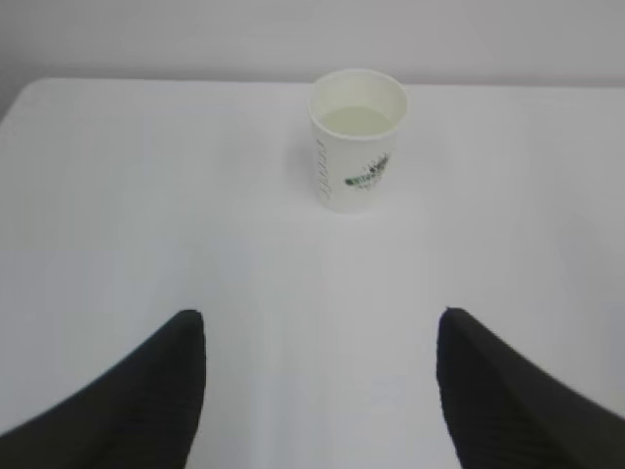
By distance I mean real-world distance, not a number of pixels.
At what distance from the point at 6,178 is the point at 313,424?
39.6cm

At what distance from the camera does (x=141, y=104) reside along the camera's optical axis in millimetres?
575

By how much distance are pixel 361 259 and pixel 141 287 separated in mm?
197

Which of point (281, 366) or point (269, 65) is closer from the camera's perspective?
point (281, 366)

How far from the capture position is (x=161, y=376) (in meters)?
0.091

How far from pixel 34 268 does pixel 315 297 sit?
0.251 m

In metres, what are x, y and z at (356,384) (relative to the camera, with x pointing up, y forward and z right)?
(-0.126, 0.368, 0.034)

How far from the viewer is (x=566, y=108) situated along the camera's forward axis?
0.577m

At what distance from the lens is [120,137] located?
1.767 feet

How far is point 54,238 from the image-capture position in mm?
449

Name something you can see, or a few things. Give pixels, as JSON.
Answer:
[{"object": "water", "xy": [358, 119]}]

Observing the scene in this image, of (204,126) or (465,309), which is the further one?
(204,126)

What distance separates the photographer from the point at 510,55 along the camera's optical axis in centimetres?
59.7

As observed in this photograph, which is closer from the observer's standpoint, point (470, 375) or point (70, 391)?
point (470, 375)

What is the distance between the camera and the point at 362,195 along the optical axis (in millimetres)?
444

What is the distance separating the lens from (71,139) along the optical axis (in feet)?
1.756

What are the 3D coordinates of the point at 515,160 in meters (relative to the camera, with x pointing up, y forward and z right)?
(0.063, 0.523, 0.219)

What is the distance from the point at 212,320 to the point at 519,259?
28.0 cm
